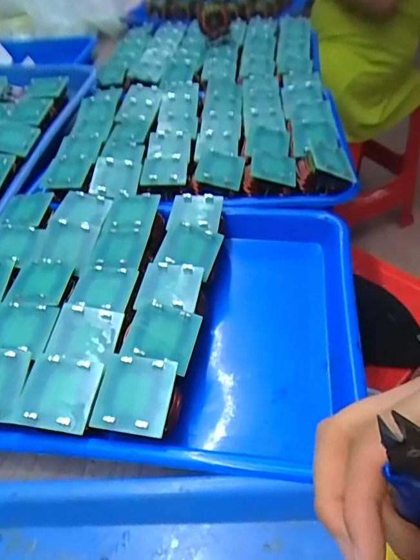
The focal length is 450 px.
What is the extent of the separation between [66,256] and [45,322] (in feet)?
0.23

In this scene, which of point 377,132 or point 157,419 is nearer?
point 157,419

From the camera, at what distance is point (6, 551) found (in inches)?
10.21

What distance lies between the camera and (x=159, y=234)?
0.41 metres

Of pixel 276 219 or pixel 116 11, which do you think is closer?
pixel 276 219

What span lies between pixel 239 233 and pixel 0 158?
0.885ft

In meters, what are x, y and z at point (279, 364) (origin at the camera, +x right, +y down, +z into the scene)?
(0.051, 0.062, 0.330)

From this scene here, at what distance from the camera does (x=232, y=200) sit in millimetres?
434

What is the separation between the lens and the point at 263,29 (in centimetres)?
80.7

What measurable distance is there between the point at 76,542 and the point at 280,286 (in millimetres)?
242

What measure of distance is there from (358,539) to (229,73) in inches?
25.41

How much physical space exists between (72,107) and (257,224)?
0.31m

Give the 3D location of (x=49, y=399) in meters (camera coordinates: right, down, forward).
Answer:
(-0.099, 0.074, 0.275)

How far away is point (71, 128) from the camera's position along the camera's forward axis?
532 millimetres

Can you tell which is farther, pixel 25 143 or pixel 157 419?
pixel 25 143

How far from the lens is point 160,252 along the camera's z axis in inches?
14.14

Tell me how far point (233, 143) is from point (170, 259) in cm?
20.8

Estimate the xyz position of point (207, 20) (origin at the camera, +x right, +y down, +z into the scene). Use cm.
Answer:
(-0.4, -45.0, 77.3)

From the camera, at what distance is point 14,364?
0.30 m

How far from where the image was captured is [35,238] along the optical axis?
15.41 inches

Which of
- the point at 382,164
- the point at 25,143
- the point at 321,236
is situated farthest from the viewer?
the point at 382,164

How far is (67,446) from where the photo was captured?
0.27m

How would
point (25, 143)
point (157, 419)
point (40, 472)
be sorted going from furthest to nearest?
point (25, 143) > point (40, 472) > point (157, 419)
